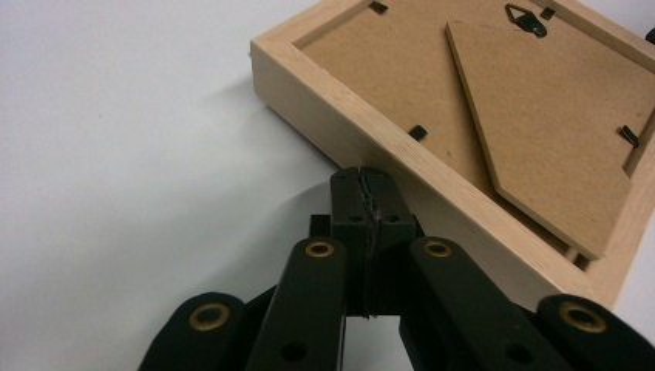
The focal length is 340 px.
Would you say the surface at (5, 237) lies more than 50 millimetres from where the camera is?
Yes.
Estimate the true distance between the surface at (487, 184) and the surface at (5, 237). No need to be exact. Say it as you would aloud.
One hundred forty-three millimetres.
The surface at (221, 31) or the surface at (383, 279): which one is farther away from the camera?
The surface at (221, 31).
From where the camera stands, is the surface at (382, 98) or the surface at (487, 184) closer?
The surface at (487, 184).
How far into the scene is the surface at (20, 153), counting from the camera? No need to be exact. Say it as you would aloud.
One hundred eleven millimetres.
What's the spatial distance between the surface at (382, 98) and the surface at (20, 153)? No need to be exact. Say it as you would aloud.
One hundred twenty-four millimetres.
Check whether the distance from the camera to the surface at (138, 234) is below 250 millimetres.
Yes.
